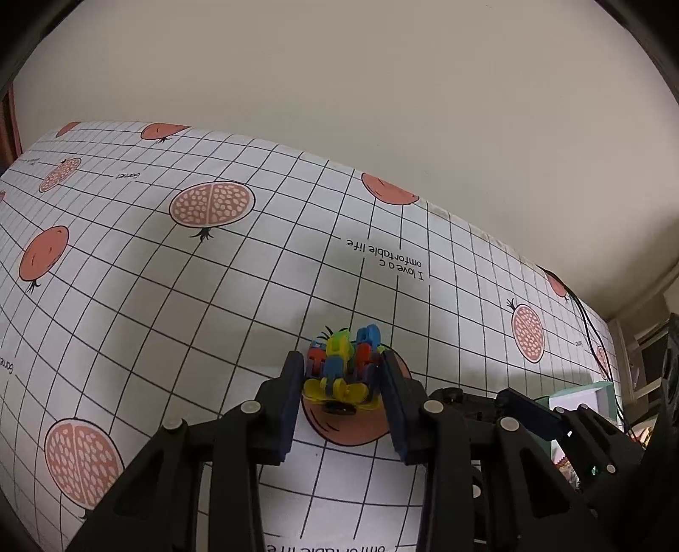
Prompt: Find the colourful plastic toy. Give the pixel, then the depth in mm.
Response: column 343, row 365, 110 mm

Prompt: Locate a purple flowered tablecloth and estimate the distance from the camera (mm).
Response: Not in this picture.

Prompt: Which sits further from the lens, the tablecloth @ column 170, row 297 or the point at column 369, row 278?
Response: The point at column 369, row 278.

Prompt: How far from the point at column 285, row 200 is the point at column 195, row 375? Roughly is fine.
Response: Approximately 151 mm.

